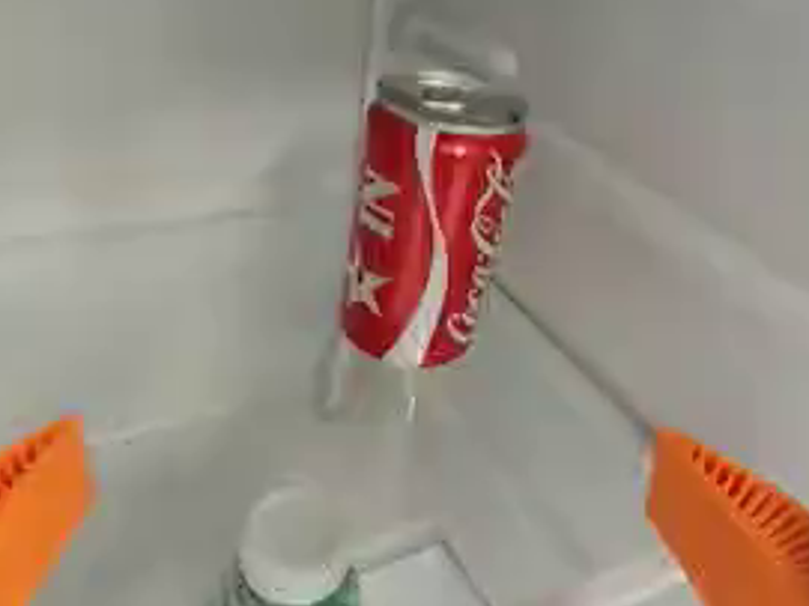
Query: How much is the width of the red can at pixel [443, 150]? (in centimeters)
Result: 5.0
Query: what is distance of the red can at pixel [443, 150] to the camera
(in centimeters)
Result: 22.8
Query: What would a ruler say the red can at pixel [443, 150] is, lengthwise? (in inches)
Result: 4.2
